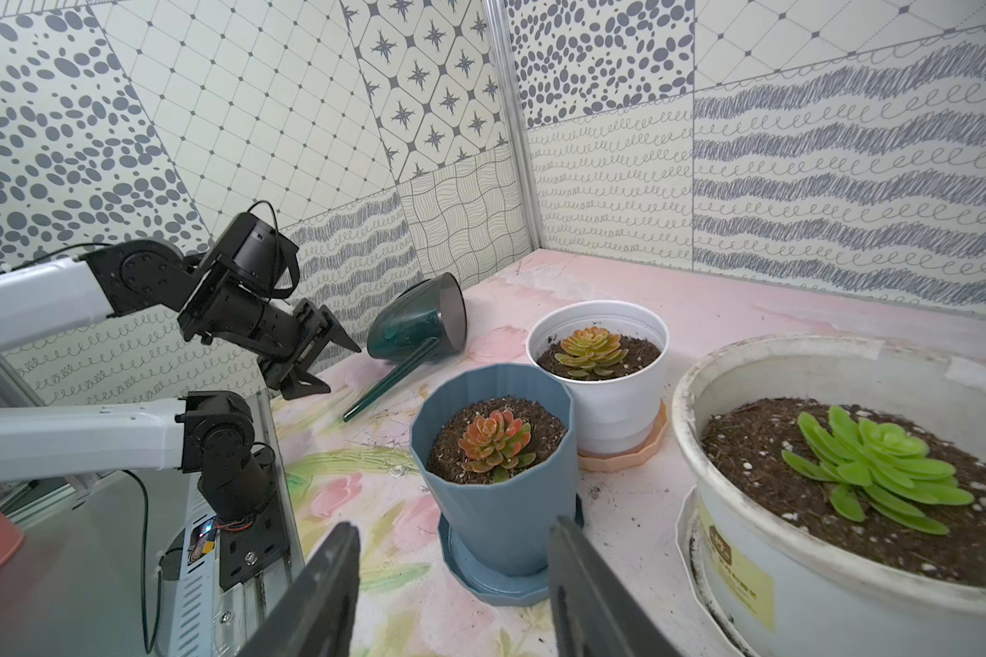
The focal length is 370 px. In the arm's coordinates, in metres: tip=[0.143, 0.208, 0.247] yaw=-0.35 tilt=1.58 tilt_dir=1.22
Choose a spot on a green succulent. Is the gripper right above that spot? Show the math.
Green succulent: at (881, 467)
Spot straight below the gripper: below the image
Gap right in the image ≈ 0.193 m
Gap up in the image ≈ 0.077 m
Image right, in the arm's axes = (cos(yaw), sin(yaw)) = (cos(-0.35), sin(-0.35)) = (0.939, -0.343)
Image up, in the arm's axes = (-sin(yaw), cos(yaw)) = (0.343, 0.939)
Move = gap right * image right + gap up * image up = 0.193 * (0.939, -0.343) + 0.077 * (0.343, 0.939) = (0.208, 0.006) m
Goal = tip + move = (0.143, 0.208) + (0.208, 0.006) = (0.351, 0.214) m
Length of the move = sqrt(0.208^2 + 0.006^2) = 0.208 m
Lined up (within 0.02 m)? 0.208 >= 0.02, so no
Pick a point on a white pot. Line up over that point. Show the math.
White pot: at (828, 607)
Spot straight below the gripper: below the image
Gap right in the image ≈ 0.145 m
Gap up in the image ≈ 0.042 m
Image right, in the arm's axes = (cos(yaw), sin(yaw)) = (cos(-0.35), sin(-0.35)) = (0.939, -0.343)
Image up, in the arm's axes = (-sin(yaw), cos(yaw)) = (0.343, 0.939)
Move = gap right * image right + gap up * image up = 0.145 * (0.939, -0.343) + 0.042 * (0.343, 0.939) = (0.151, -0.010) m
Goal = tip + move = (0.143, 0.208) + (0.151, -0.010) = (0.294, 0.198) m
Length of the move = sqrt(0.151^2 + (-0.010)^2) = 0.151 m
Lined up to begin with (within 0.02 m)? 0.151 >= 0.02, so no
